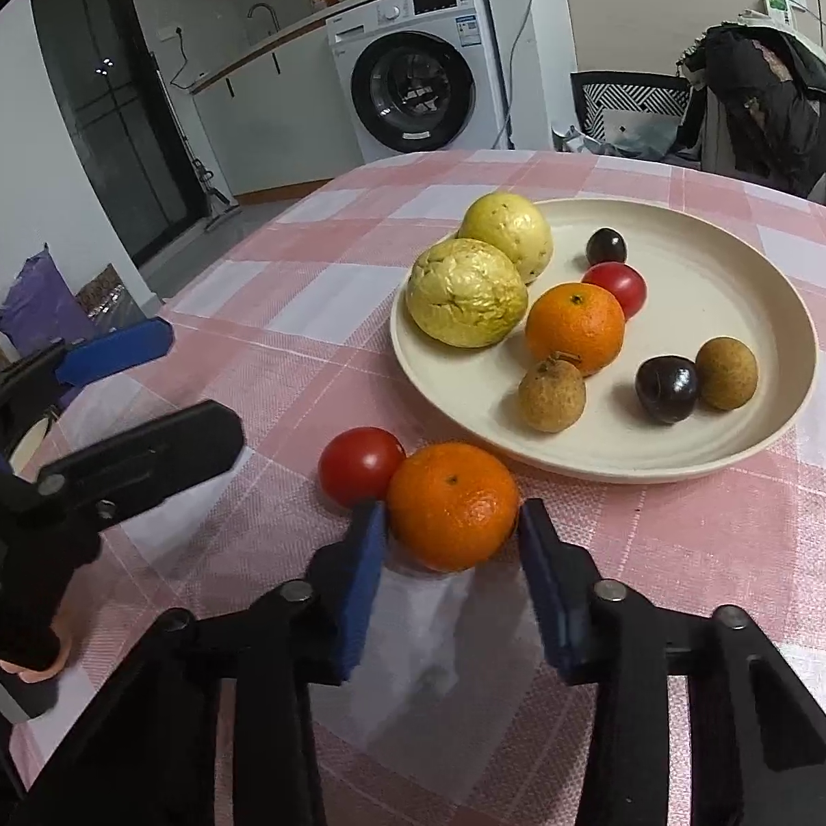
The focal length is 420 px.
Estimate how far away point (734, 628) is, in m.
0.060
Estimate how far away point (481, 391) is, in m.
0.176
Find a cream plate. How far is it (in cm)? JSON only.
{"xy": [740, 265], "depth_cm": 18.4}
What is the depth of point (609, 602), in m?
0.073
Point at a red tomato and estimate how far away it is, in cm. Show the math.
Pixel: (360, 464)
Opposite edges: (336, 506), (378, 427)
Apparent size = √((378 − 336)² + (506 − 427)²) = 89 px
Actual size ≈ 3.2 cm
Depth = focal length × actual size / apparent size = 420 × 3.2 / 89 = 15.1 cm
